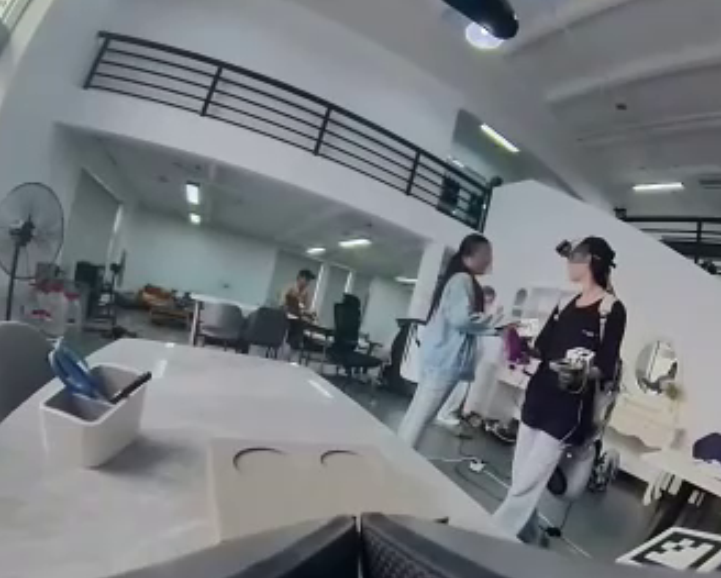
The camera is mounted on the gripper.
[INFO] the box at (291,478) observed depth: 0.33m
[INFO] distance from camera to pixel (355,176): 4.51m
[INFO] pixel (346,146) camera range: 4.63m
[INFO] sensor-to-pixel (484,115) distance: 5.56m
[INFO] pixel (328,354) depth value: 3.86m
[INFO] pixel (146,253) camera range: 6.49m
